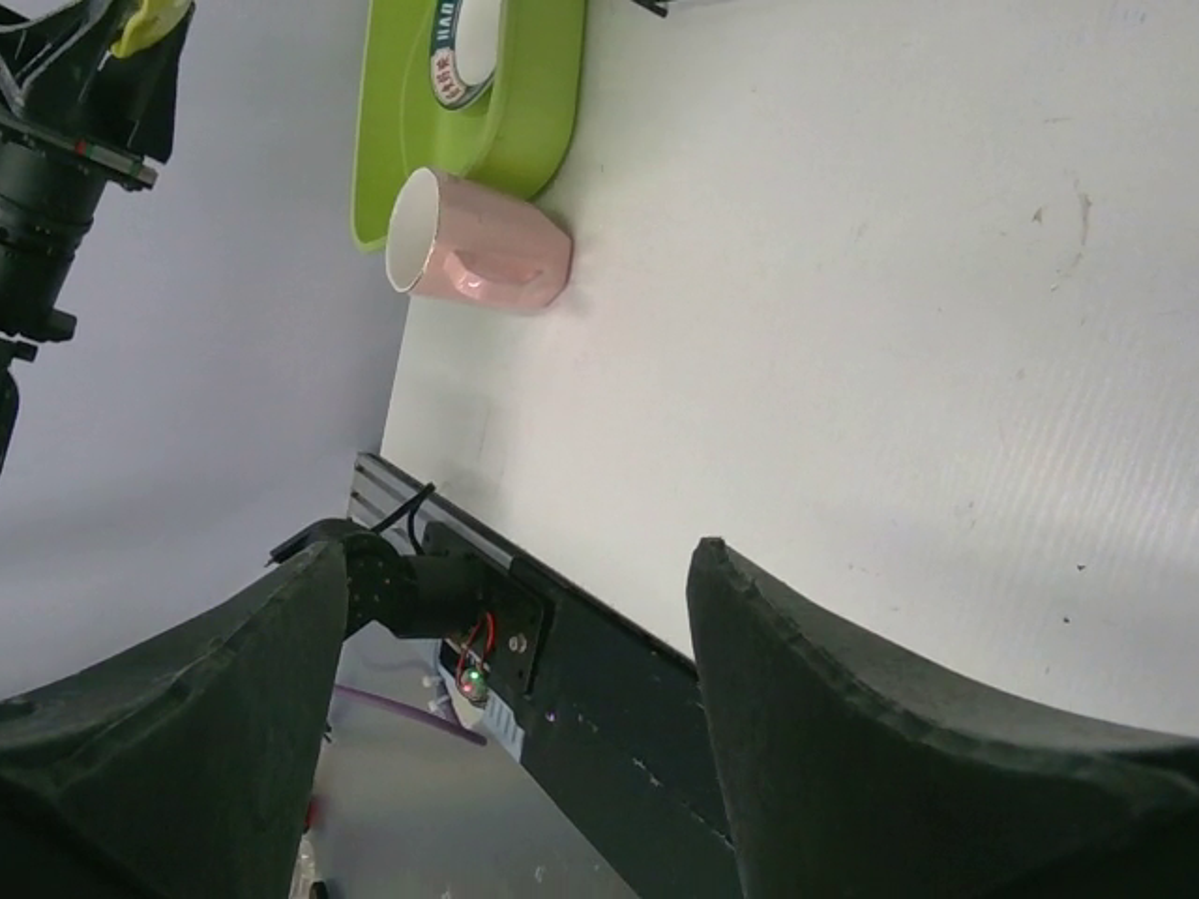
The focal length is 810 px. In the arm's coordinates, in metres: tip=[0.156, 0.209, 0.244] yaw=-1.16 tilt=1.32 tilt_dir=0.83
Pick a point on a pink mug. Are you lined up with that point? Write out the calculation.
Pink mug: pixel (476, 248)
Going straight down, the gripper lands at: (1114, 583)
Error right in the image: about -0.293 m
Error up in the image: about 0.222 m
Image right, in the arm's axes = (cos(yaw), sin(yaw)) = (cos(-1.16), sin(-1.16)) = (0.399, -0.917)
Image up, in the arm's axes = (-sin(yaw), cos(yaw)) = (0.917, 0.399)
Move = error right * image right + error up * image up = -0.293 * (0.399, -0.917) + 0.222 * (0.917, 0.399) = (0.087, 0.357) m
Target = tip + move = (0.156, 0.209) + (0.087, 0.357) = (0.243, 0.566) m
Distance to move = sqrt(0.087^2 + 0.357^2) = 0.367 m
Lined up (within 0.02 m)? 0.367 >= 0.02, so no
